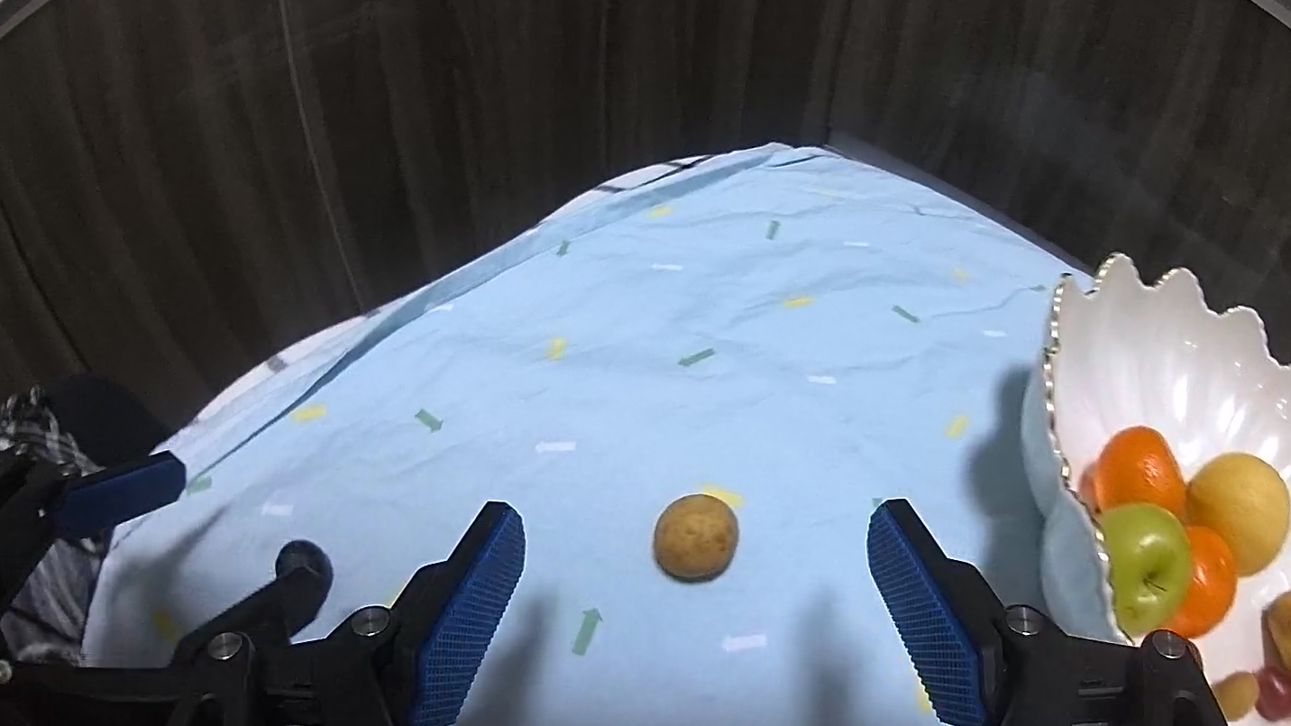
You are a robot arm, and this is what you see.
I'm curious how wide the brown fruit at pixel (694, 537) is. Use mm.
27 millimeters

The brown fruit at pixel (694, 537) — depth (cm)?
16.1 centimeters

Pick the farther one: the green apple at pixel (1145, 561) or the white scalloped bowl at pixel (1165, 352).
the white scalloped bowl

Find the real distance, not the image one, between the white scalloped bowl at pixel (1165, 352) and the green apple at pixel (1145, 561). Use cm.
16.1 centimeters

